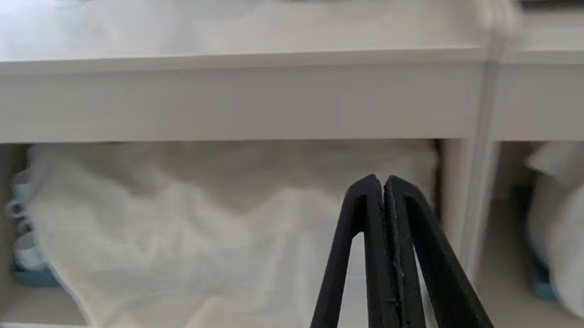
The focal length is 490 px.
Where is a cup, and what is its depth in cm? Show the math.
Location: (30, 257)
Endpoints: (18, 238), (37, 270)
Apparent span = sqrt((37 - 18)^2 + (270 - 238)^2) = 37 px
True span: about 6.9 cm
Depth = focal length * true span / apparent span = 490 * 6.9 / 37 = 91.4 cm
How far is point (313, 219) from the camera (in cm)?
75.6
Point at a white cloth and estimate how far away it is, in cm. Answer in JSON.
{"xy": [184, 225], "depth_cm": 79.6}
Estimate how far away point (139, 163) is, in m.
0.849
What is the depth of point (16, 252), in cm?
90.1
